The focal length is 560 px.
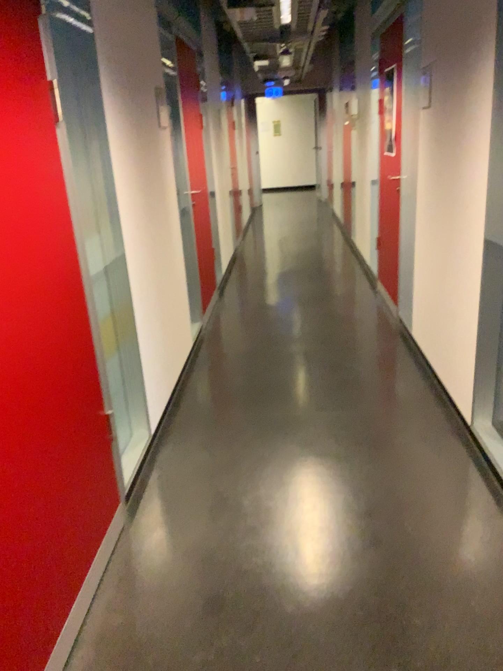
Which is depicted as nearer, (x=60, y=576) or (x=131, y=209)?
(x=60, y=576)

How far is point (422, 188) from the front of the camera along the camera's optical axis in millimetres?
3340

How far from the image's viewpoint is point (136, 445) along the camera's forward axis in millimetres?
2635

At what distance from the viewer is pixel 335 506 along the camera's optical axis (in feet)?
7.36

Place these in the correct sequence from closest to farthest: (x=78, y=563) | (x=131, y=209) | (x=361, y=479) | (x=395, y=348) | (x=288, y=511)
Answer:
(x=78, y=563) < (x=288, y=511) < (x=361, y=479) < (x=131, y=209) < (x=395, y=348)

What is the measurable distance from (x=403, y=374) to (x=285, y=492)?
1.38m

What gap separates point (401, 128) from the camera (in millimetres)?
3416

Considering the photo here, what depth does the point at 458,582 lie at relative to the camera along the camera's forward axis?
6.03ft

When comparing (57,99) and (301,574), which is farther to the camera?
(301,574)

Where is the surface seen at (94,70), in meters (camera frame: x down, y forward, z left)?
(-1.03, 2.26, 0.63)

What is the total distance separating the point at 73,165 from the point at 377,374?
212 cm

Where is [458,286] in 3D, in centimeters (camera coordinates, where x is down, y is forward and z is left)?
(-19, 256, -95)

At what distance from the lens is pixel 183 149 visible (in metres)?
3.94

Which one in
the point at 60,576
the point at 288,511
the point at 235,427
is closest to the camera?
the point at 60,576

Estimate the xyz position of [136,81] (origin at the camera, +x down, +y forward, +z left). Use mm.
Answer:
(-1152, 2619, 533)

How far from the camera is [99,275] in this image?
2168 millimetres

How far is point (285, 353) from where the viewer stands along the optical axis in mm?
3814

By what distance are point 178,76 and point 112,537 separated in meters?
3.01

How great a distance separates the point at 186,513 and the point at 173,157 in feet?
8.00

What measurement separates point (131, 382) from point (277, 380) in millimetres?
1112

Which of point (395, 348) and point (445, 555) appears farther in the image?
point (395, 348)

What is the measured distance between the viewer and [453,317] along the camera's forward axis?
2.64 meters

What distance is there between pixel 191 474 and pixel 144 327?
2.35 ft
